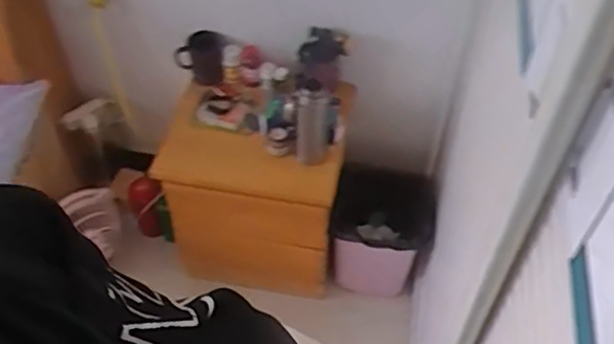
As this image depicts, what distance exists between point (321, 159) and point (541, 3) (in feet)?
2.28

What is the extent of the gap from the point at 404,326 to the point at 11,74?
1.26 meters

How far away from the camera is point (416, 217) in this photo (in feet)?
5.84

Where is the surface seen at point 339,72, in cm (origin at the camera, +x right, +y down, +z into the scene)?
(7.6, -23.0, 151.5)

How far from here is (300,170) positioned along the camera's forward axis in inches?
56.65

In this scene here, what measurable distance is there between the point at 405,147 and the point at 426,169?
0.09 m

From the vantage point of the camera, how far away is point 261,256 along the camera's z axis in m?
1.72

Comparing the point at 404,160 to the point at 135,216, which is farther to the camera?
the point at 135,216

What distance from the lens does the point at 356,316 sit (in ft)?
5.79

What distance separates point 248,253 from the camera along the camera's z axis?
1726 mm

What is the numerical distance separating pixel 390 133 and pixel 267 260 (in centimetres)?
46.1

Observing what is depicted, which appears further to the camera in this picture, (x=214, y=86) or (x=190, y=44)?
(x=190, y=44)

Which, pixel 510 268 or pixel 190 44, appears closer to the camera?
pixel 510 268

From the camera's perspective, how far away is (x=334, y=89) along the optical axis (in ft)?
5.12

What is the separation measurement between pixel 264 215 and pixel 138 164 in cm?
62.4

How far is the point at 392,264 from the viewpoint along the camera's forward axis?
5.376 feet

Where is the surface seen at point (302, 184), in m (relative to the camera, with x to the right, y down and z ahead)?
(-0.010, 0.028, 1.429)

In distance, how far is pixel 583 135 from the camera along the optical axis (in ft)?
2.18

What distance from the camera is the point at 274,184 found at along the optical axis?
1457 millimetres

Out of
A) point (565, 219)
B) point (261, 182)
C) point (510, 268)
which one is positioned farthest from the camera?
point (261, 182)

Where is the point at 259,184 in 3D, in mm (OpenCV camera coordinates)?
(-105, 28, 1464)

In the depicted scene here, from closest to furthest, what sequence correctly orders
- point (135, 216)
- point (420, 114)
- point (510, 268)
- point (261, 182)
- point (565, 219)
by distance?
point (565, 219)
point (510, 268)
point (261, 182)
point (420, 114)
point (135, 216)

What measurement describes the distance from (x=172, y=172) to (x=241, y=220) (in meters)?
0.20
